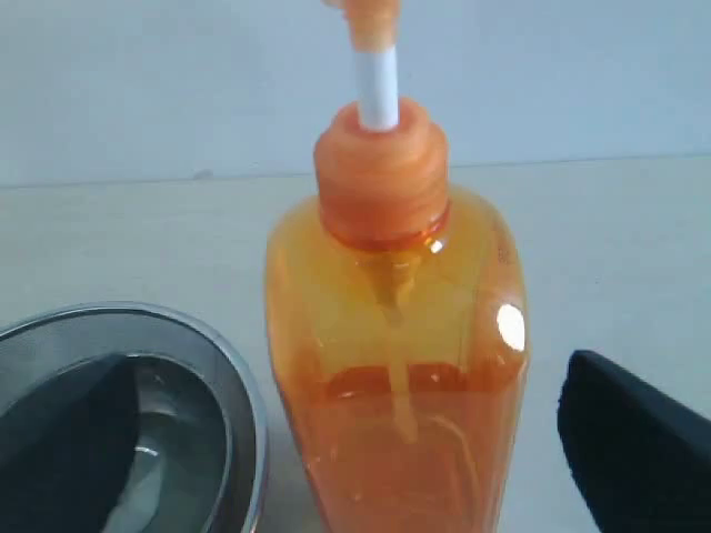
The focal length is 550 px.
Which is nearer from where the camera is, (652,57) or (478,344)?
(478,344)

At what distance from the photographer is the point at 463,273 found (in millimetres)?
434

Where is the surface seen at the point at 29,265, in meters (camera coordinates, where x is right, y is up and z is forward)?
(-0.287, -0.021, 0.490)

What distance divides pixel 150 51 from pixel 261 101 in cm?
10.1

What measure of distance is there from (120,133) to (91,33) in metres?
0.099

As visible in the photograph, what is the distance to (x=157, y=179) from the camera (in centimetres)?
57.4

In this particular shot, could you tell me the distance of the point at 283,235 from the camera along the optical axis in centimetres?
48.6

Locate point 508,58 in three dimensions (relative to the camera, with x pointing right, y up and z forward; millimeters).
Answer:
(130, 155, 464)

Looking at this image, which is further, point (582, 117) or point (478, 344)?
point (582, 117)

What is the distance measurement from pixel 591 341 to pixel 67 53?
0.484 meters

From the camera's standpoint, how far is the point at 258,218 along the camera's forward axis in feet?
1.693

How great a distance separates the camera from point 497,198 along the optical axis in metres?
0.506

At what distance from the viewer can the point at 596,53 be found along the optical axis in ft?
1.503

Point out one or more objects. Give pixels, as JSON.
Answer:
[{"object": "bottle", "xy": [384, 279]}]

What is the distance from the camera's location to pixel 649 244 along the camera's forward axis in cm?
44.2

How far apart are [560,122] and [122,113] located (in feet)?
1.338

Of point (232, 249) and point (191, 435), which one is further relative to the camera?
point (232, 249)

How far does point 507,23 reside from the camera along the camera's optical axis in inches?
17.48
